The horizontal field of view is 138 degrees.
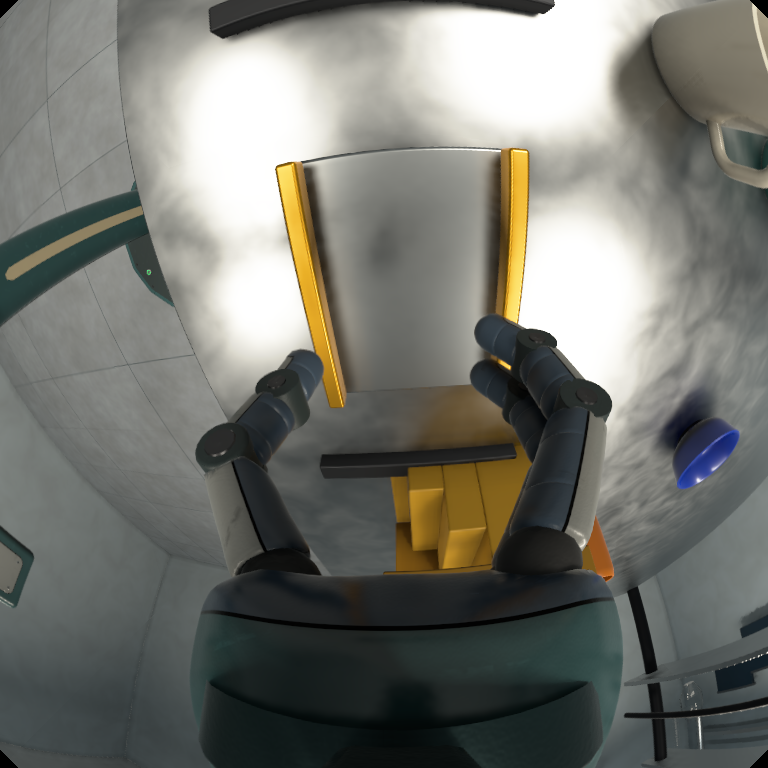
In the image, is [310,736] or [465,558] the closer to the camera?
[310,736]

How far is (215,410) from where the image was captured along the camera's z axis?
1498 millimetres

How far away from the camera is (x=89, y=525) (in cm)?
217.1

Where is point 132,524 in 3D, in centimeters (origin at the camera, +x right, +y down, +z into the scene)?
(-313.8, 175.3, 284.5)

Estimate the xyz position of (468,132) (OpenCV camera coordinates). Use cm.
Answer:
(4.4, -13.2, 12.8)

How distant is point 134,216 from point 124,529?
408.4cm

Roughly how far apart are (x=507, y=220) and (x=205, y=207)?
170mm

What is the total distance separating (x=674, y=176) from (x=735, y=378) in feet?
0.945

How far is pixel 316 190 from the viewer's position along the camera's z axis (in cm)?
12.8

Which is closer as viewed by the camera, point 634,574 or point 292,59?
point 292,59

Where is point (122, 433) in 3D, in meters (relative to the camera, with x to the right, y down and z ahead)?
(-1.824, 0.345, 1.688)

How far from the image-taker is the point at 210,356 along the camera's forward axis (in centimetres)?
22.2

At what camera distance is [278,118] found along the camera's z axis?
0.123 meters

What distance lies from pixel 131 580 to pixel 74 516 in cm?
118.0

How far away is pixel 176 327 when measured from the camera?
3.897 ft

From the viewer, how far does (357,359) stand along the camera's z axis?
188 millimetres

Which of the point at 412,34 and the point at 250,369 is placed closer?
the point at 412,34

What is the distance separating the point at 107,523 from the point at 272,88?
14.021 feet

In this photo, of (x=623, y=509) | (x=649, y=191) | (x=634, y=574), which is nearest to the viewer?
(x=649, y=191)

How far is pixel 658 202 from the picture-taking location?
0.133m

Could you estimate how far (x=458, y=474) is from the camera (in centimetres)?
26.3

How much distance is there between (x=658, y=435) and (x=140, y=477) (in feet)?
9.930

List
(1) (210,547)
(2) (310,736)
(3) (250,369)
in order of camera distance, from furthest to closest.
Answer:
(1) (210,547)
(3) (250,369)
(2) (310,736)
